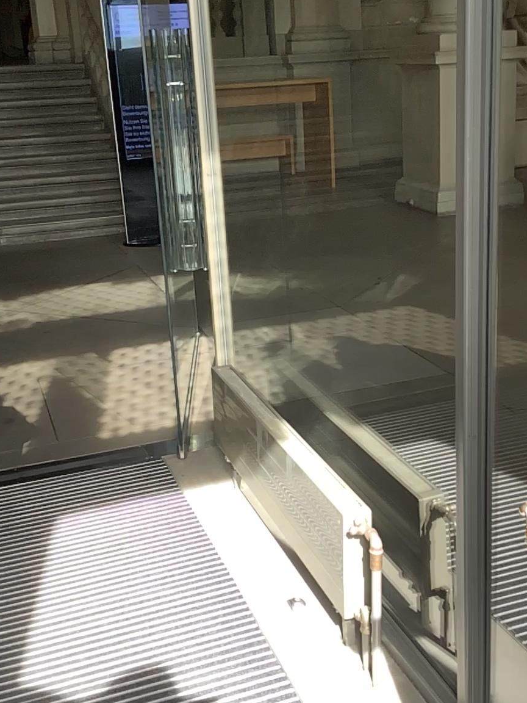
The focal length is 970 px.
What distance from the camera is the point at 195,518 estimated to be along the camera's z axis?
317 cm

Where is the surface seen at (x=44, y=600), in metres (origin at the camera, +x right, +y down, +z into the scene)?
(-0.61, 0.69, 2.74)

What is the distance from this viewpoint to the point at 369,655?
7.76 feet

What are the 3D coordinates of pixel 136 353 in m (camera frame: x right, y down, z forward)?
(-0.63, 0.01, 4.83)

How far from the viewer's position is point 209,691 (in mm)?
2309

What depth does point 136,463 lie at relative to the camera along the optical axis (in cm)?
362

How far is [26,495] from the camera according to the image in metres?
3.42

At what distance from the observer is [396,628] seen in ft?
7.94

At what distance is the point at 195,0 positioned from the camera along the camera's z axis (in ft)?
10.5

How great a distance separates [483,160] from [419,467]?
1780 millimetres

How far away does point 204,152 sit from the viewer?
339 centimetres

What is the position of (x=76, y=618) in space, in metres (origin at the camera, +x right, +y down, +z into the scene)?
(-0.50, 0.71, 2.65)

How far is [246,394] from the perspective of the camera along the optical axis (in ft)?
9.87

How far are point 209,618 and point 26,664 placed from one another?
0.47m
